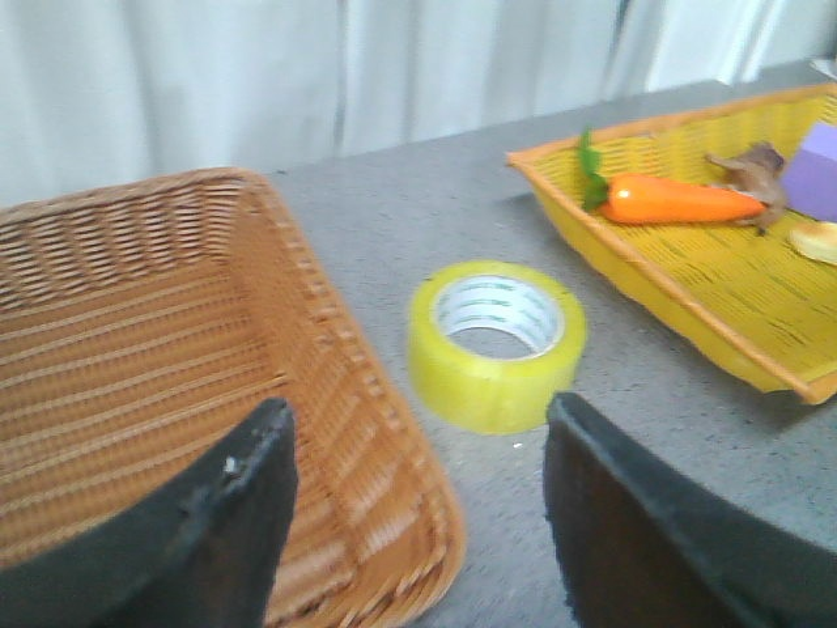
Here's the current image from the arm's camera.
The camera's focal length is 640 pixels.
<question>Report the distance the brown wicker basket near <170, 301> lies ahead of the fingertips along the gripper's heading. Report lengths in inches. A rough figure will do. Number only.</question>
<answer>12</answer>
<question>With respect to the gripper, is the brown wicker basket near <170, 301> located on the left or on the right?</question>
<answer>left</answer>
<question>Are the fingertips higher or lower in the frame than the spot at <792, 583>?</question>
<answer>higher</answer>
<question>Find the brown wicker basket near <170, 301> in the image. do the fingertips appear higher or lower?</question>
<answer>lower</answer>
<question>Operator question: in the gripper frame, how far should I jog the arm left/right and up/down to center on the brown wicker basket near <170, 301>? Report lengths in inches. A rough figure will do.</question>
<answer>left: 6, down: 4</answer>
